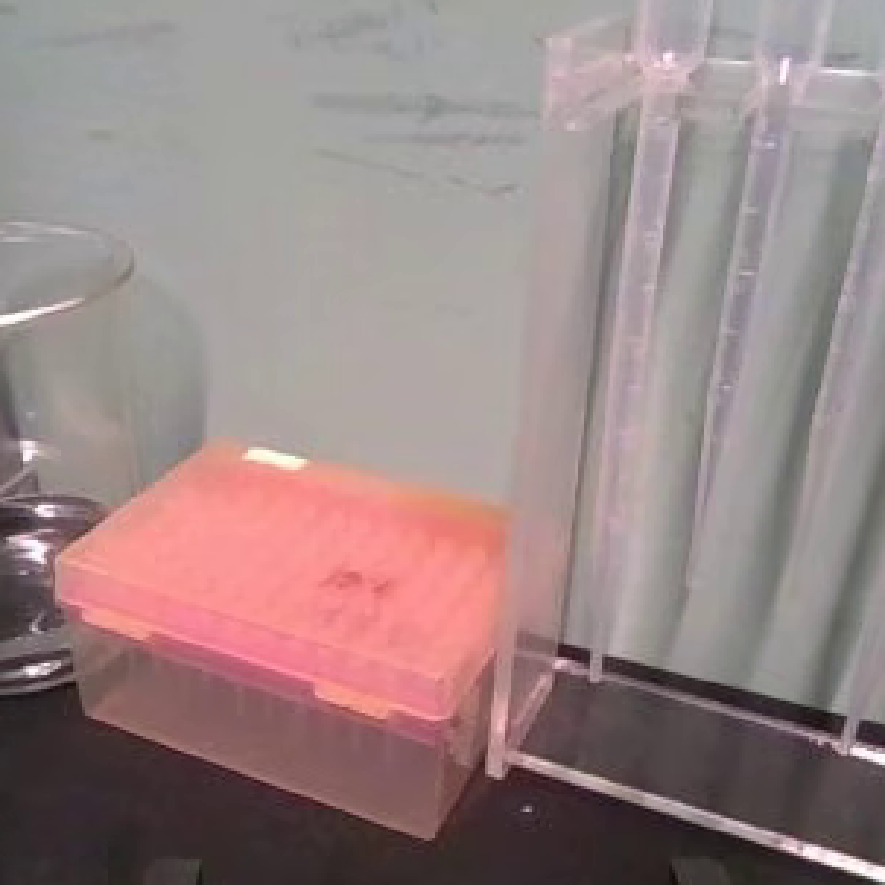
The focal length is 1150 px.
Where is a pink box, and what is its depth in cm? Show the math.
Pixel: (281, 614)
Edge pixels: (58, 558), (485, 680)
Apparent size = sqrt((485 - 58)^2 + (680 - 558)^2) = 444 px
Real size: about 11.8 cm
Distance from the camera = focal length * real size / apparent size = 1150 * 11.8 / 444 = 30.6 cm
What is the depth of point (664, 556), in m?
0.34
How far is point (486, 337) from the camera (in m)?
0.33
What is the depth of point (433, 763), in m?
0.28
